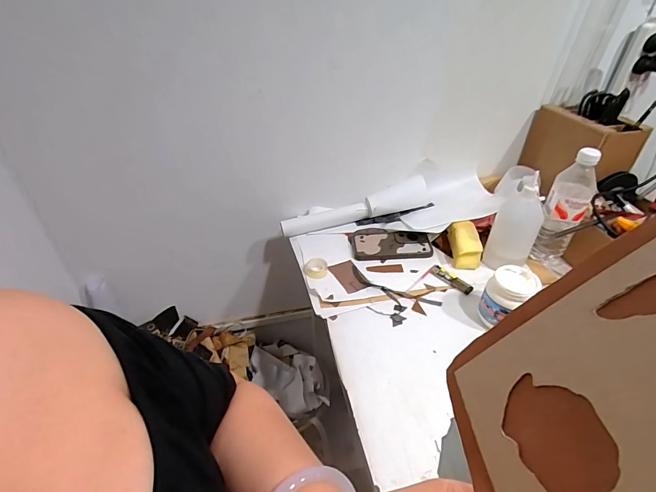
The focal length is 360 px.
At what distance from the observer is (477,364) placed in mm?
229

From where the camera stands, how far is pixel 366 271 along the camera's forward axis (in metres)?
0.71

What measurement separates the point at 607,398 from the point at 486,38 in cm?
73.0

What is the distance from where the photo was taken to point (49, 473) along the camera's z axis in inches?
7.17

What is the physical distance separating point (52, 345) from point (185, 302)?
0.78m

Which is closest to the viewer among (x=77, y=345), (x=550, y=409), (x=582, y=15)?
(x=550, y=409)

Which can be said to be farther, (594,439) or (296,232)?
(296,232)

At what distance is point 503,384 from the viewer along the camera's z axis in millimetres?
208

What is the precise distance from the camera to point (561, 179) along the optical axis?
0.66 m

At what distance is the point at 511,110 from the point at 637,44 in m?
0.25

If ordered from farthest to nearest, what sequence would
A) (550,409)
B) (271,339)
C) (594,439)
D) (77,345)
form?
(271,339) > (77,345) > (550,409) > (594,439)

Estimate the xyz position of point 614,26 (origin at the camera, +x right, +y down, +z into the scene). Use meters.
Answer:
(0.593, -0.456, 0.742)

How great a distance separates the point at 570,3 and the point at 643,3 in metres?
0.18

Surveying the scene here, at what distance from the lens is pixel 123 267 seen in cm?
85.4

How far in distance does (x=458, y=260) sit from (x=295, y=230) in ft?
1.17

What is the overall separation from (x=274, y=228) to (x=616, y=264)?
76.8 cm

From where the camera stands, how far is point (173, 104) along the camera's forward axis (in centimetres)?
51.4

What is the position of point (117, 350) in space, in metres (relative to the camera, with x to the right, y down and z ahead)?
(-0.153, 0.075, 0.259)

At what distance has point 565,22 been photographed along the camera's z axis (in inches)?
28.27

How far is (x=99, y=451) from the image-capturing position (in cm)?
20.5

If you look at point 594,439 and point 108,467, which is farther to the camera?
point 108,467

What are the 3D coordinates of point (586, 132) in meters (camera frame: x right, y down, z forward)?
(0.503, -0.221, 0.697)
